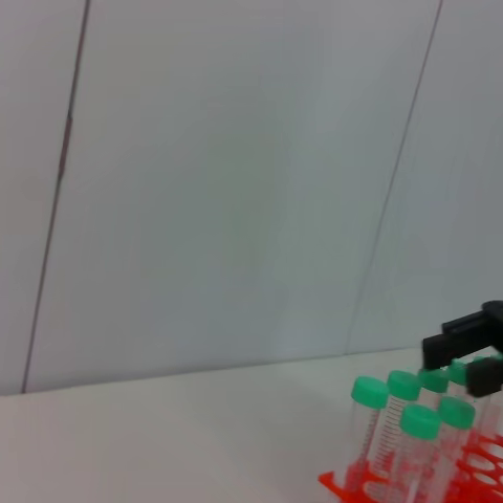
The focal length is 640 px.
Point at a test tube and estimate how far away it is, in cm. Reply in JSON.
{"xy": [420, 421], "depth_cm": 35.2}
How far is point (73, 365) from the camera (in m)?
0.549
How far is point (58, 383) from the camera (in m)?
0.543
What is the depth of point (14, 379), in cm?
51.8
